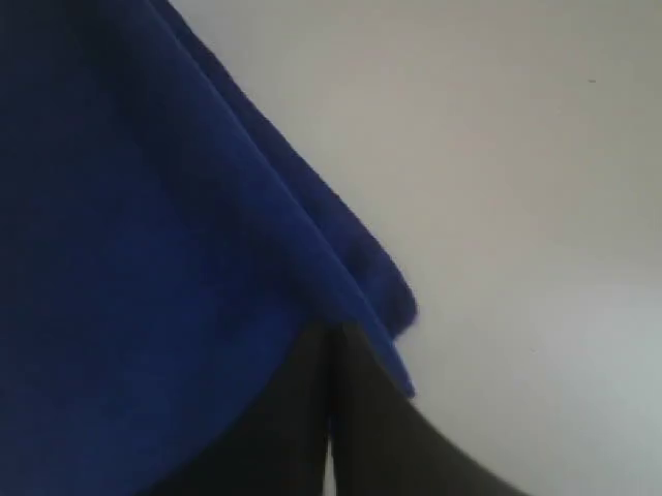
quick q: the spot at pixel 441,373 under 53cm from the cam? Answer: Yes
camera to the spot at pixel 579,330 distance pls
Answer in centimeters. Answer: 24.0cm
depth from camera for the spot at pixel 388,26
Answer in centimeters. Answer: 24.3cm
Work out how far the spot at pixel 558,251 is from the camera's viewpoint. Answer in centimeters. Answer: 24.5cm
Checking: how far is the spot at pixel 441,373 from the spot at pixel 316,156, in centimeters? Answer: 11.0cm
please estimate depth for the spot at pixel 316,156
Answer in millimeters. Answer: 225mm
